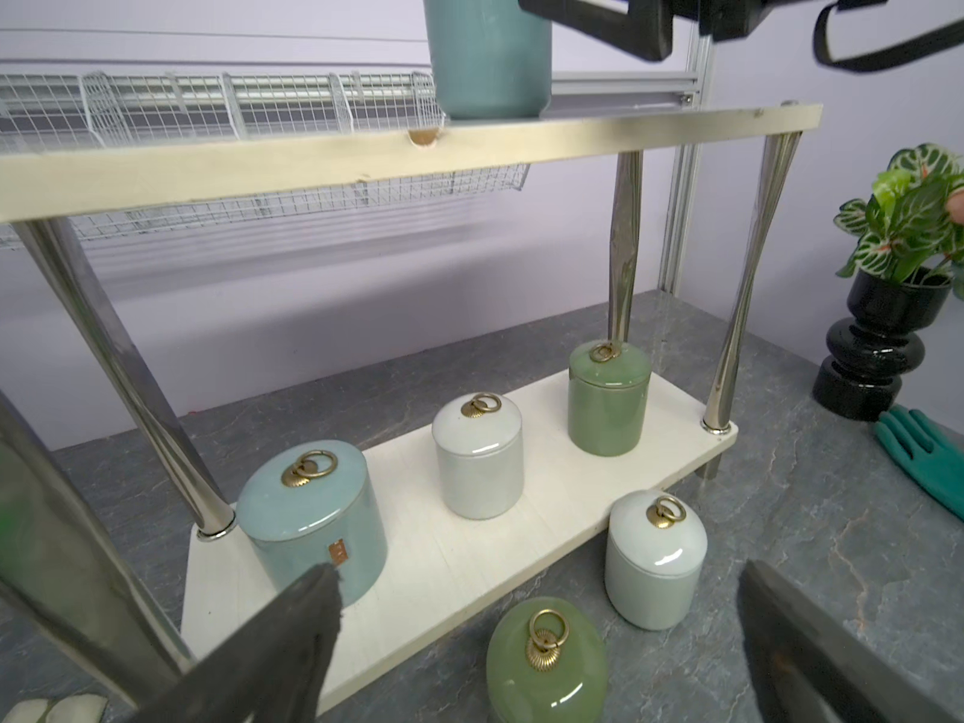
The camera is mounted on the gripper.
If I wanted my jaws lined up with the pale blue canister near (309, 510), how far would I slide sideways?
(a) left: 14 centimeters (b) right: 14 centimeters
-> (a) left: 14 centimeters
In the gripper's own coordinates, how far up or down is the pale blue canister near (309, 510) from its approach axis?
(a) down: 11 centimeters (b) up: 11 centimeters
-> (a) down: 11 centimeters
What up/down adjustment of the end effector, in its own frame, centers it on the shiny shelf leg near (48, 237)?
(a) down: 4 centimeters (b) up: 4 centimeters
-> (b) up: 4 centimeters
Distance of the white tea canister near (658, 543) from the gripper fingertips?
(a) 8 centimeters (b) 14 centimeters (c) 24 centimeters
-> (c) 24 centimeters
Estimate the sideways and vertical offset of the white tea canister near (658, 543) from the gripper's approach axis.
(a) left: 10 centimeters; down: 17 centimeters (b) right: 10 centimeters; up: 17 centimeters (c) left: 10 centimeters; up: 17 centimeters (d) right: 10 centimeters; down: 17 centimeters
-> (d) right: 10 centimeters; down: 17 centimeters
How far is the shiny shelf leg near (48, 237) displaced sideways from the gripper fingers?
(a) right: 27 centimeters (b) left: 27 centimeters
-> (b) left: 27 centimeters
